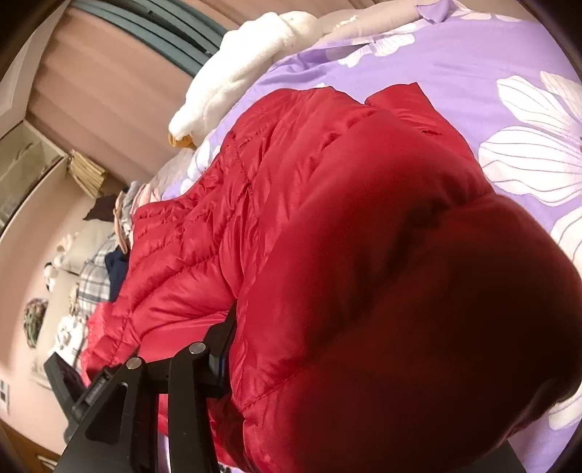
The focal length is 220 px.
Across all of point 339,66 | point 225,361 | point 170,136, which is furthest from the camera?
point 170,136

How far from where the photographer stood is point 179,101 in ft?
3.51

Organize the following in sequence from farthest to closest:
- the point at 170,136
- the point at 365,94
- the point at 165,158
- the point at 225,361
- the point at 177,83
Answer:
the point at 165,158 > the point at 177,83 > the point at 170,136 > the point at 365,94 > the point at 225,361

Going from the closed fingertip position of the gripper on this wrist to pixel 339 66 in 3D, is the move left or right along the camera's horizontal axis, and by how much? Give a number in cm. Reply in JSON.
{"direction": "right", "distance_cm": 9.8}

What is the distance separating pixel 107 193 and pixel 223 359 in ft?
6.81

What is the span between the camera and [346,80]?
28.4cm

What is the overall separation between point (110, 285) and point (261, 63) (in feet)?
3.43

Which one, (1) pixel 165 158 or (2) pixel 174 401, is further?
(1) pixel 165 158

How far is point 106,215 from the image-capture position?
3.849 ft

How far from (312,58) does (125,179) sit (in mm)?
1755

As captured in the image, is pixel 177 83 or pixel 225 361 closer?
pixel 225 361

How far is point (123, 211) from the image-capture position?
0.68m

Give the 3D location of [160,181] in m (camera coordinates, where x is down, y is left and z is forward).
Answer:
(-0.436, 0.824, 1.201)

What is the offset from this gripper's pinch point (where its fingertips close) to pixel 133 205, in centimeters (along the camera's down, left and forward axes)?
(-21.3, 62.0, 58.5)

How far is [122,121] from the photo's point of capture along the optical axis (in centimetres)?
105.5

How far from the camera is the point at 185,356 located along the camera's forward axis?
0.233ft

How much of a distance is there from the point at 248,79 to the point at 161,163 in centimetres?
128.2

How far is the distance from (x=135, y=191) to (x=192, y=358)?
962 mm

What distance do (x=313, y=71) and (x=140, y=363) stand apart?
54.7cm

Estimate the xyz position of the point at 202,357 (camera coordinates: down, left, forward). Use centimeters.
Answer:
(4.0, 3.3, 7.2)

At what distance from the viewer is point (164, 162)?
1.39m

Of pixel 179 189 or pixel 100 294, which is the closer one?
pixel 179 189

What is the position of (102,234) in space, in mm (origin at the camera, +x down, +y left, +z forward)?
(-106, 1262, 1112)

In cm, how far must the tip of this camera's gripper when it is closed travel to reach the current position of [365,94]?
26.3

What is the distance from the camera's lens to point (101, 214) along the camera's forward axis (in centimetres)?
117.3

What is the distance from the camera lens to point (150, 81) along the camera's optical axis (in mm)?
903

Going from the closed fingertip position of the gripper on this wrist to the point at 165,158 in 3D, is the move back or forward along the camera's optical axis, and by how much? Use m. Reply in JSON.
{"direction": "forward", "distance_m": 1.237}
